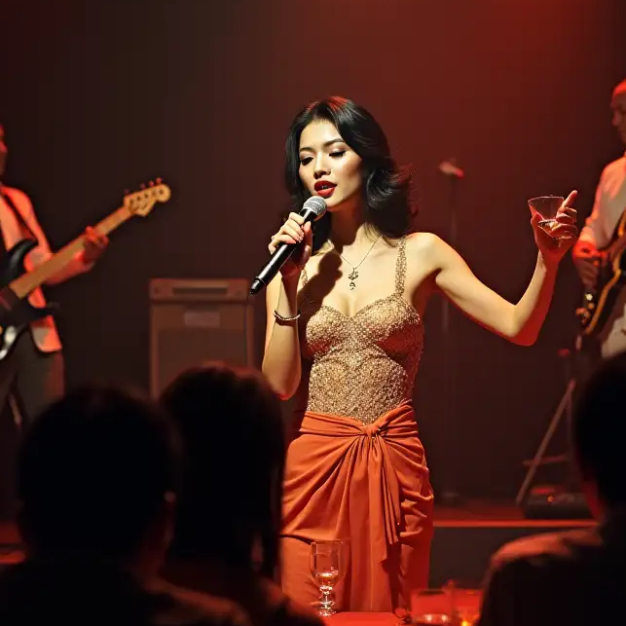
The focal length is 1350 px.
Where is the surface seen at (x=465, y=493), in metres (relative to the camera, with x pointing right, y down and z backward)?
(0.79, 0.93, -6.99)

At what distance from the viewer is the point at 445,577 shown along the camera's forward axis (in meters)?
5.77

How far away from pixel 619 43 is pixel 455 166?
1109 mm

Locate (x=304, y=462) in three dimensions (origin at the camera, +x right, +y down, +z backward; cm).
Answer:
(-2, 35, -312)

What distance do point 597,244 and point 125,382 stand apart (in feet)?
14.5

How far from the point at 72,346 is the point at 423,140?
6.89 ft

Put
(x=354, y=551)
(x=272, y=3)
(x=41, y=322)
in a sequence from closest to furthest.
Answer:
(x=354, y=551), (x=41, y=322), (x=272, y=3)

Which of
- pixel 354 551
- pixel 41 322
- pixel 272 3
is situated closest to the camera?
pixel 354 551

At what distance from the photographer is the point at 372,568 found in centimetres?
304

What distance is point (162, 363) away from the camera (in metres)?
6.33

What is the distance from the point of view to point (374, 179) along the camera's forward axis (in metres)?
3.26

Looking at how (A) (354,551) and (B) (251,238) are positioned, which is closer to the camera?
(A) (354,551)

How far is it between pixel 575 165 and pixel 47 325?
2.87 meters

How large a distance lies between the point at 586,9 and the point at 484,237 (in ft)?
4.25

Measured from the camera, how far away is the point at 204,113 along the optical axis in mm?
6978

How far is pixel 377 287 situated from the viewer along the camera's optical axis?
319cm

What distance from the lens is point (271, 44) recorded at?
275 inches

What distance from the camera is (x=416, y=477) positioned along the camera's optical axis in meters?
3.11

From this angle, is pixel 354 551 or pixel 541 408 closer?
pixel 354 551

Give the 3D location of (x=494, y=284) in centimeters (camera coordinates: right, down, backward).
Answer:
(94, -15, -697)

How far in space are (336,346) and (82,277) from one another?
3994 millimetres

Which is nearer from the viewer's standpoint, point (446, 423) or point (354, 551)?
point (354, 551)

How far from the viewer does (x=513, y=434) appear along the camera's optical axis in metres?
7.06
